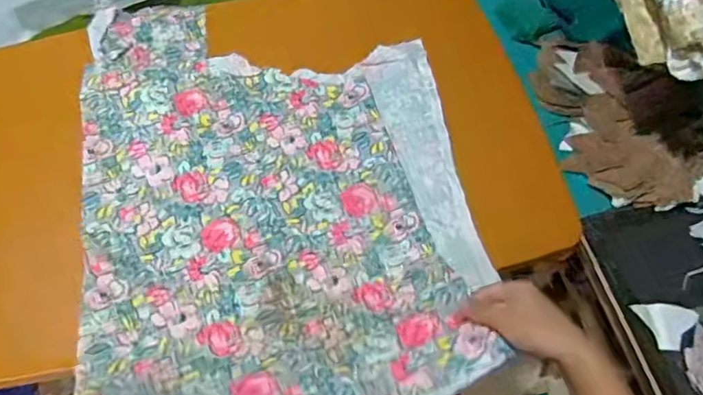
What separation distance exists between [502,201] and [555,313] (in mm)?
326

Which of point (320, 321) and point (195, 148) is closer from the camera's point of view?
point (320, 321)

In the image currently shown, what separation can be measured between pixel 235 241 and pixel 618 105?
0.631 metres

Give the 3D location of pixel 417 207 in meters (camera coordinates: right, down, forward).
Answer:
(0.081, 0.013, 0.681)

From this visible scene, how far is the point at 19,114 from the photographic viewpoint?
68.1 cm

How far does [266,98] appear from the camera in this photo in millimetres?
725

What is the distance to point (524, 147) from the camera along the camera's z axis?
771mm

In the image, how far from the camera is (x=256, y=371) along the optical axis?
53.2 cm

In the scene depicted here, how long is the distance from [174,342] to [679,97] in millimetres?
801

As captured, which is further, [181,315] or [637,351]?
[637,351]

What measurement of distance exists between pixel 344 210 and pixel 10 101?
0.462 m

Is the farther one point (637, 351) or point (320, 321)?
point (637, 351)

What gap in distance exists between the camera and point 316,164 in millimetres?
692

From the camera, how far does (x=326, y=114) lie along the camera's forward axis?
72.5 cm

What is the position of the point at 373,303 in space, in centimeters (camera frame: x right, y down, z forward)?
(2.4, 11.9, 60.4)

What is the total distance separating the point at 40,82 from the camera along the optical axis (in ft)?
2.357

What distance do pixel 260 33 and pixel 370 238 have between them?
15.43 inches

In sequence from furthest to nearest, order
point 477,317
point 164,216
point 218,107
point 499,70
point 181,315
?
point 499,70 > point 218,107 > point 164,216 > point 181,315 > point 477,317

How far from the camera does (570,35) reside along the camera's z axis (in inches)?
37.33

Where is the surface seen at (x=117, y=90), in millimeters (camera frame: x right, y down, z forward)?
(-312, -142, 695)

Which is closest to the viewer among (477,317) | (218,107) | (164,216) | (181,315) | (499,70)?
(477,317)

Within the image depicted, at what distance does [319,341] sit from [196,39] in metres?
0.470

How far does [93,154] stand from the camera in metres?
0.656
